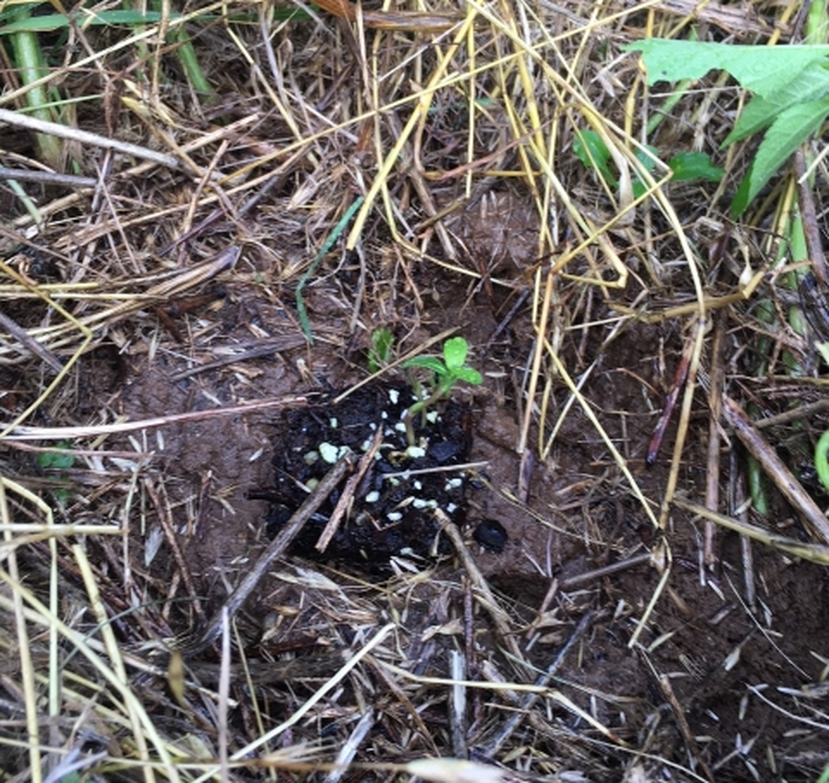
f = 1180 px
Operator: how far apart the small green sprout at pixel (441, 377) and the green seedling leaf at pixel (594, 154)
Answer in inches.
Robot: 3.4
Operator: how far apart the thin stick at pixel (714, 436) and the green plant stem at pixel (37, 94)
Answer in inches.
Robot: 9.0
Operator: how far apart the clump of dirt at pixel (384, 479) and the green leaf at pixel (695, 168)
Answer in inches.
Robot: 5.3
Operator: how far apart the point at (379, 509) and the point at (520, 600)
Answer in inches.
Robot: 2.0
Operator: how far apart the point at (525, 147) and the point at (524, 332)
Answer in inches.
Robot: 2.3
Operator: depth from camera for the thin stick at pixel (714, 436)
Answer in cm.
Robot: 35.2
